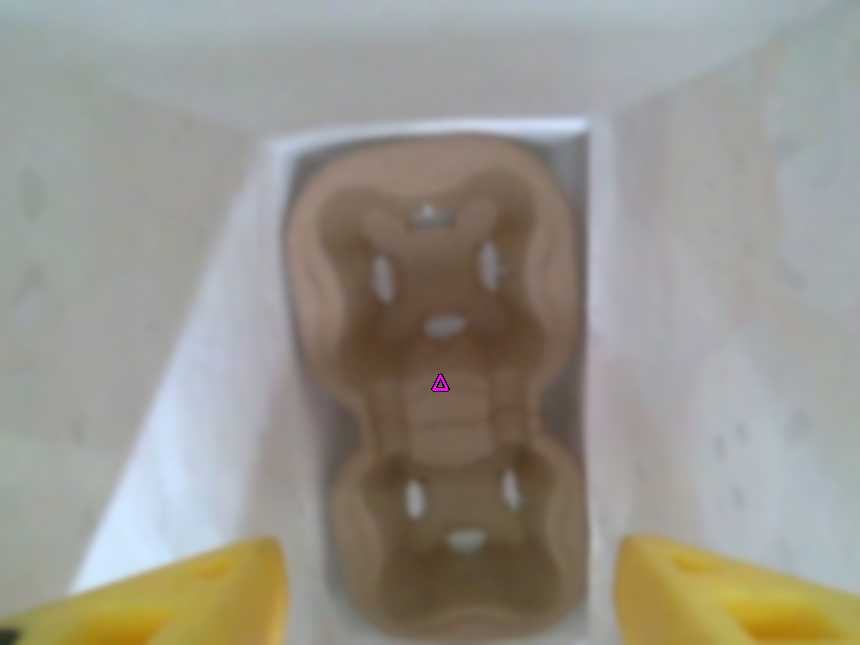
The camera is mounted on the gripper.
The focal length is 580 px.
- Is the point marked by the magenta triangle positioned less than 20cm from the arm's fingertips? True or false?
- true
